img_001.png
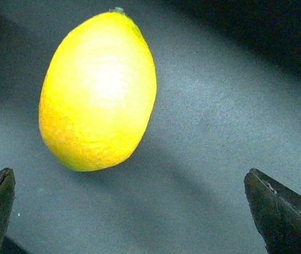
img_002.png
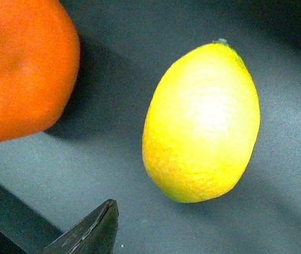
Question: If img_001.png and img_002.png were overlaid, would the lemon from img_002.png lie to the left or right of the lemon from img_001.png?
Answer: right

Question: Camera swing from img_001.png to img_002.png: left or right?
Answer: left

